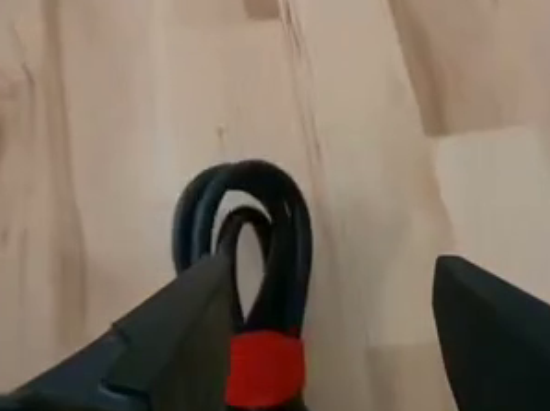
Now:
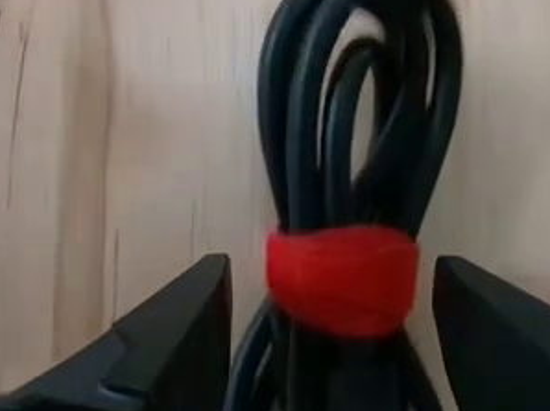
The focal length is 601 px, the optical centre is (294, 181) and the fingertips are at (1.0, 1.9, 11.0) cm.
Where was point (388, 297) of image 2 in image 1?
[281, 378]
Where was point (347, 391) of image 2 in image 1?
out of view
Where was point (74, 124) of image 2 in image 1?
[61, 294]
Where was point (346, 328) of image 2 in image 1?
[252, 403]
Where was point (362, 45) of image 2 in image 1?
[238, 212]
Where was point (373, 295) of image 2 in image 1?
[270, 378]
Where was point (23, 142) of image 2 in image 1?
[27, 312]
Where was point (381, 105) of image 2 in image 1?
[263, 251]
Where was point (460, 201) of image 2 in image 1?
[339, 304]
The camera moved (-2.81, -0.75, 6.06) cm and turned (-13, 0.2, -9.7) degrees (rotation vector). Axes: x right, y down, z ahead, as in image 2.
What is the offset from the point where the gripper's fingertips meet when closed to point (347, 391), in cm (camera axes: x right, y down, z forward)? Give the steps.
Same point in image 1: out of view, so can't triangulate
Depth ≈ 9.7 cm
Right of the camera = (x - centre x) × depth / focal length = (347 - 294) × 9.7 / 601 = 0.9 cm
Down from the camera = (y - centre y) × depth / focal length = (391 - 181) × 9.7 / 601 = 3.4 cm
From the fingertips = (right, down, depth) - fingertips = (0.9, 3.4, 9.7) - (1.0, 1.9, 11.0) = (-0.1, 1.5, -1.3) cm
Is that point where the fingertips would close? yes
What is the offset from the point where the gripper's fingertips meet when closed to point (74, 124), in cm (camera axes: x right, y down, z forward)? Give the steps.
Same point in image 1: (61, 294)
Lens distortion: small, but there's too little parallax to triangulate reliably
Depth ≈ 12.7 cm
Right of the camera = (x - centre x) × depth / focal length = (74 - 294) × 12.7 / 601 = -4.6 cm
Down from the camera = (y - centre y) × depth / focal length = (124 - 181) × 12.7 / 601 = -1.2 cm
From the fingertips = (right, down, depth) - fingertips = (-4.6, -1.2, 12.7) - (1.0, 1.9, 11.0) = (-5.6, -3.1, 1.7) cm
Is that point where the fingertips would close? no
